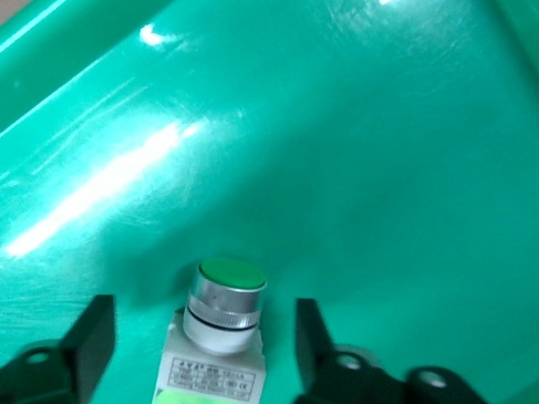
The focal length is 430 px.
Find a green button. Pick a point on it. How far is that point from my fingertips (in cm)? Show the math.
Where the fingertips would meet: at (204, 333), depth ≈ 16.4 cm
Green button: at (226, 271), depth ≈ 15.3 cm
Ahead = object depth - fingertip depth = 15.3 - 16.4 = -1.1 cm
Right of the fingertips ≈ 0.8 cm
Down from the fingertips ≈ -2.6 cm
Distance = sqrt(ahead^2 + right^2 + down^2) = sqrt((-1.1)^2 + 0.8^2 + (-2.6)^2) = 2.9 cm
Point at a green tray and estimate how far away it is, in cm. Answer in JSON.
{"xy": [322, 91], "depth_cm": 16.2}
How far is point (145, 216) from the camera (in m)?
0.17
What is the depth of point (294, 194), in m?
0.17
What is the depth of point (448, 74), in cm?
16.1
